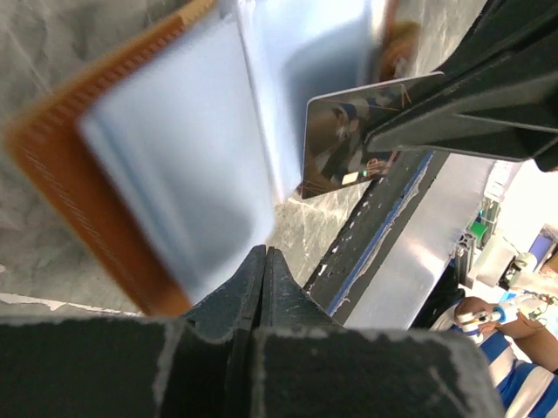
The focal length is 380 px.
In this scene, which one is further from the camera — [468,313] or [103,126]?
[468,313]

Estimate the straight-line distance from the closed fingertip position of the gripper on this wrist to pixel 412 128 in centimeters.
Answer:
8.1

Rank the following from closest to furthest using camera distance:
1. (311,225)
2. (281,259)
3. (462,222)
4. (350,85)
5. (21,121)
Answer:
(21,121)
(281,259)
(350,85)
(311,225)
(462,222)

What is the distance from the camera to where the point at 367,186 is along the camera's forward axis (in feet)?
0.922

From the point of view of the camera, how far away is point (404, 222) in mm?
378

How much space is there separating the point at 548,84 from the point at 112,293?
190 millimetres

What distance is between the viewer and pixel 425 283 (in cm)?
64.9

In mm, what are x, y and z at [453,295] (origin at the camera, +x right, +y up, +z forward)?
(530, -263, 1125)

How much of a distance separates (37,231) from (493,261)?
103.1 cm

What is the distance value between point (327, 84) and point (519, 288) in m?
0.999

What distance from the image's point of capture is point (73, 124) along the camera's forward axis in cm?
9.2

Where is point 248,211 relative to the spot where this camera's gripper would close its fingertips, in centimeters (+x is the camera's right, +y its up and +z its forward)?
(-0.8, 1.7, 0.4)

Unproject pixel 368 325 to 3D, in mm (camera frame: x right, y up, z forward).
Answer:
(112, -146, 468)

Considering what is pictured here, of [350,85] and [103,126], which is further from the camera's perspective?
[350,85]

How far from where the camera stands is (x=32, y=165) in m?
0.091

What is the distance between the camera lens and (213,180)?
13.2cm

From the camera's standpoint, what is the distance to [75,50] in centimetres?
10.0

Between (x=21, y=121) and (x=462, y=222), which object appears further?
(x=462, y=222)

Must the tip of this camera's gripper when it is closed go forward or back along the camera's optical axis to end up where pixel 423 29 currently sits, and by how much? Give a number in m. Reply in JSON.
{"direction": "forward", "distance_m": 0.086}

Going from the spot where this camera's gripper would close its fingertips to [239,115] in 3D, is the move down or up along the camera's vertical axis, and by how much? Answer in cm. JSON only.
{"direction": "up", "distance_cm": 5.1}

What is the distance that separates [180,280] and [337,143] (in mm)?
90

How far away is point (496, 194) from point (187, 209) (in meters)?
0.678

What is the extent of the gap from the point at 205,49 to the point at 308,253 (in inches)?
6.64

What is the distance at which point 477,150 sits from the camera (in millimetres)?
173

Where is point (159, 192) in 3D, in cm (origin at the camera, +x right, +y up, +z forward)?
(-3.6, 0.5, 11.5)

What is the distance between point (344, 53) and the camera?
16.8cm

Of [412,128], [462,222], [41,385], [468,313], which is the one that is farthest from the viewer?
[468,313]
